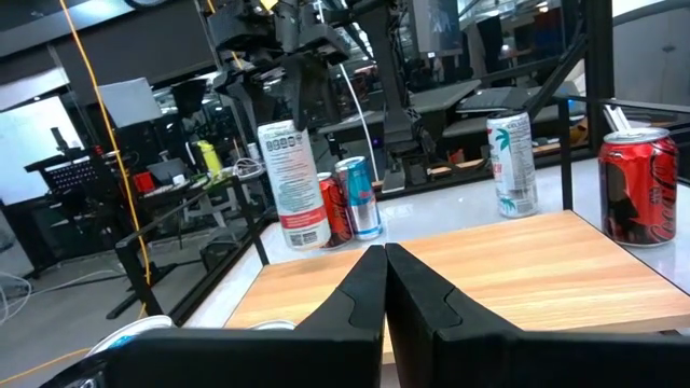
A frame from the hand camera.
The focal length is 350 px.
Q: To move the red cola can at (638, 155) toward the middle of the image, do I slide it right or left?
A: left
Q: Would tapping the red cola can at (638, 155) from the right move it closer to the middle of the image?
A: yes
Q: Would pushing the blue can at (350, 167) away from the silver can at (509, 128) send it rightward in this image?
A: no
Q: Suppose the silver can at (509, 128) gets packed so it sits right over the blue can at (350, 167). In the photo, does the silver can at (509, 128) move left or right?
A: left
